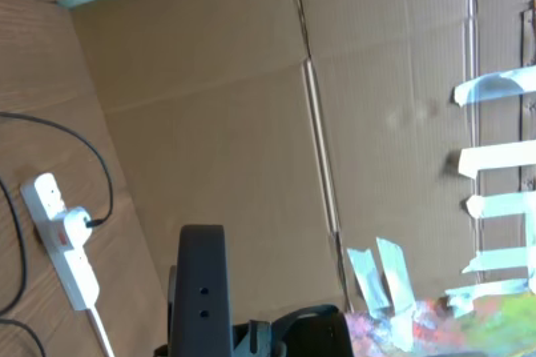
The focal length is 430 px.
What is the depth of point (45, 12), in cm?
75.9
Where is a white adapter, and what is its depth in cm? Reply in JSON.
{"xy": [60, 221], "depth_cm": 58.4}
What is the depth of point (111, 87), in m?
0.91
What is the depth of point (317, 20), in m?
0.82
